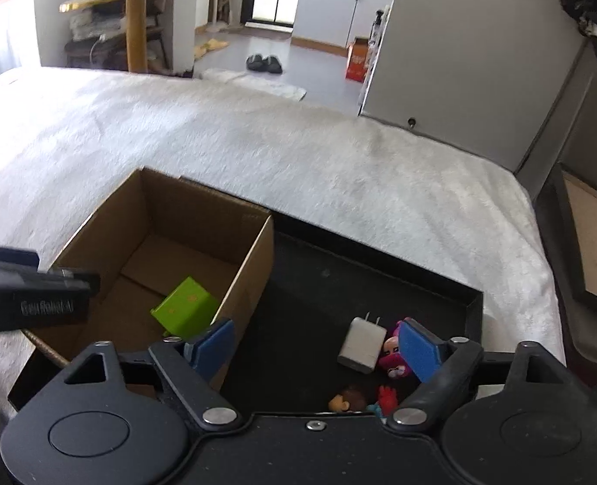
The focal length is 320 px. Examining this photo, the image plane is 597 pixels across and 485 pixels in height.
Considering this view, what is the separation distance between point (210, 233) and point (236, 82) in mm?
1643

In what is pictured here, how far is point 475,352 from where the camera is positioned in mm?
79

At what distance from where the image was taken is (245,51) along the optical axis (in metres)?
2.135

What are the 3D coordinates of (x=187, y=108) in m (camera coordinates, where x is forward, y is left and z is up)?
(0.597, 0.230, 0.273)

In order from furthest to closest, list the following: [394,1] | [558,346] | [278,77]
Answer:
[278,77], [394,1], [558,346]

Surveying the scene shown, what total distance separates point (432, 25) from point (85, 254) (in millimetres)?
1491

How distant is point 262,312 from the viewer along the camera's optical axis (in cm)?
32.3

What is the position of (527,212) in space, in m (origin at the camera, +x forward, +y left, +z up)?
(0.505, -0.435, 0.059)

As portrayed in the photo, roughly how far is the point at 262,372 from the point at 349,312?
0.371ft

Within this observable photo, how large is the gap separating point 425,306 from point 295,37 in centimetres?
264.6

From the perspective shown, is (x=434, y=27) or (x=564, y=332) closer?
(x=564, y=332)

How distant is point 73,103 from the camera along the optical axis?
0.588 metres

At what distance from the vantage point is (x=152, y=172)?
0.950 feet

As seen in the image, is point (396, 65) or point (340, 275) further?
point (396, 65)

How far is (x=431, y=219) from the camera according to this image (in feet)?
1.511

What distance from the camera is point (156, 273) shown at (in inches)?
12.62

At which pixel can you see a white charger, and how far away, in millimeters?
[361, 343], 294 millimeters

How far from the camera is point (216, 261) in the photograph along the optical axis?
34.3 centimetres

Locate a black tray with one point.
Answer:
(329, 281)
